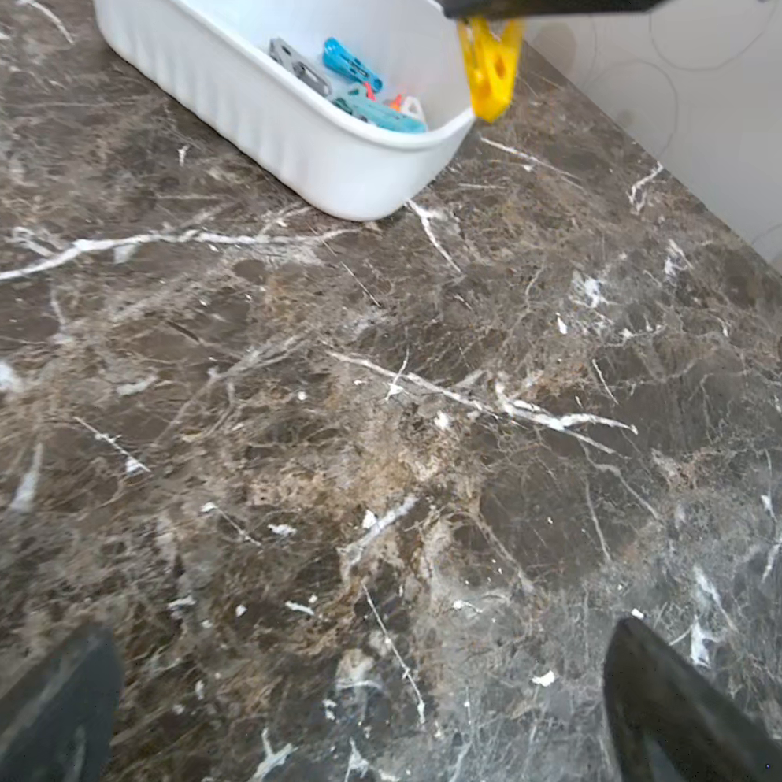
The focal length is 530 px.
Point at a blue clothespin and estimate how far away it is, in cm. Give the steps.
Location: (341, 60)
Endpoints: (324, 46), (376, 91)
Apparent span = sqrt((376 - 324)**2 + (91 - 46)**2) = 69 px
True span ~ 4.6 cm
Distance = focal length * true span / apparent span = 530 * 4.6 / 69 = 35.3 cm
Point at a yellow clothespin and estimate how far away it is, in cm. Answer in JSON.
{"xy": [493, 53], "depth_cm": 20.6}
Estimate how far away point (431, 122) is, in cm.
37.8
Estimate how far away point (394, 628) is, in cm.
19.6
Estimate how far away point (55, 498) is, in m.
0.18
